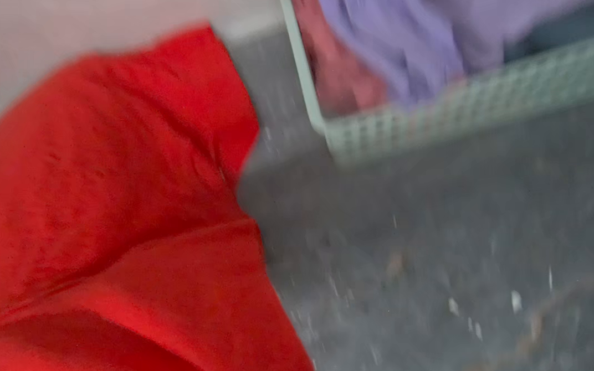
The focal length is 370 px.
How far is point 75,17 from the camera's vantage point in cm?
49.1

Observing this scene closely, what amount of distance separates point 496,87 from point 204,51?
36.1 centimetres

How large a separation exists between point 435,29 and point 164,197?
29.2 centimetres

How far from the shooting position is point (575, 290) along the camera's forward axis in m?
0.32

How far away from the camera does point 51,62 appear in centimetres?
53.5

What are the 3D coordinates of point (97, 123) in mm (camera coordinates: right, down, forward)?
(-230, -66, 409)

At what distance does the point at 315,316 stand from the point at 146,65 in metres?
0.39

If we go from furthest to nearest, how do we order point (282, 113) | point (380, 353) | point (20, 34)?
point (20, 34), point (282, 113), point (380, 353)

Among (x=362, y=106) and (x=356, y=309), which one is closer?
(x=356, y=309)

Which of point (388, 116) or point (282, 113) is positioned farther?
point (282, 113)

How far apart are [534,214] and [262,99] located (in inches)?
12.04

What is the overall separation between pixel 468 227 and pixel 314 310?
0.516 feet

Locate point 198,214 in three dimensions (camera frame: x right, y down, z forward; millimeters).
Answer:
(-107, 29, 388)

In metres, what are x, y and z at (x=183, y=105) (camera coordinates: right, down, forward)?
(-0.150, -0.096, 0.476)

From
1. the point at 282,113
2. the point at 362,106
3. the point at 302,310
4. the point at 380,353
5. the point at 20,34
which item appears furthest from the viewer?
the point at 20,34

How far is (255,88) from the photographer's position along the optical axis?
0.48 meters

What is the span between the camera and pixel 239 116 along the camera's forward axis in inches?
18.10

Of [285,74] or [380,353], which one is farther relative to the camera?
[285,74]

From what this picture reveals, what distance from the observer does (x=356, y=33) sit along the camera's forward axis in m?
0.32

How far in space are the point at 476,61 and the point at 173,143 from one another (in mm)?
323

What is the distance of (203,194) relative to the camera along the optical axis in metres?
0.41

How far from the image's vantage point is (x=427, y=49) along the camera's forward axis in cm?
28.2

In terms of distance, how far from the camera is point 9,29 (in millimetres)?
485
